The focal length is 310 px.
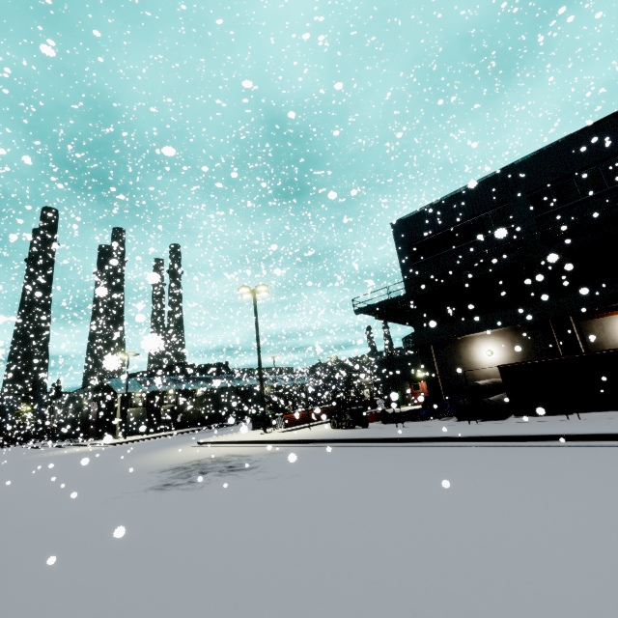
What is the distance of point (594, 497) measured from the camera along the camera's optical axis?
487 cm

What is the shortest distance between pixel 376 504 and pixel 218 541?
2830mm

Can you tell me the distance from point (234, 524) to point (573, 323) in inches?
793

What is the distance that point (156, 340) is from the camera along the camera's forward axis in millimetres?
2375

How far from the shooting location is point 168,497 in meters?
8.22

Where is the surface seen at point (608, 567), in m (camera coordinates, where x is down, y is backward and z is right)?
(2.66, -3.18, 3.09)

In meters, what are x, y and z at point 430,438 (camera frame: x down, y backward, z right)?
(4.55, -10.82, 4.24)

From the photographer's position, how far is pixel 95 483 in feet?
38.5

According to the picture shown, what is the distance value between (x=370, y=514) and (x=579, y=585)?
9.85ft

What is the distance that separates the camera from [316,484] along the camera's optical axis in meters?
7.69

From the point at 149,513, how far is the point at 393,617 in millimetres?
6402

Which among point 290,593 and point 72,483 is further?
point 72,483

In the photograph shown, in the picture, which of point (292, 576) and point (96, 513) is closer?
point (292, 576)

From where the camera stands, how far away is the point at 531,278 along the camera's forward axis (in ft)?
62.2

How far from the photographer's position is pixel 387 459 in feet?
31.0

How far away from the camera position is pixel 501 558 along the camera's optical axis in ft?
11.8

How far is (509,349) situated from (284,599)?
20416 mm

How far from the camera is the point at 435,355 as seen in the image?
2220 centimetres

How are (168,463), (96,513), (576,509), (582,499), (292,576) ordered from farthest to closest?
(168,463) → (96,513) → (582,499) → (576,509) → (292,576)

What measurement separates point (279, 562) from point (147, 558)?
88.3 inches

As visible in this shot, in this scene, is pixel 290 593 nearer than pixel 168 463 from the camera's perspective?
Yes

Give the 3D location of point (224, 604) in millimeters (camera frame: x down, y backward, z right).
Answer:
(3221, -3363, -920)

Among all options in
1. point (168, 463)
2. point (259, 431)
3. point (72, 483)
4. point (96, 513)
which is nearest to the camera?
point (96, 513)
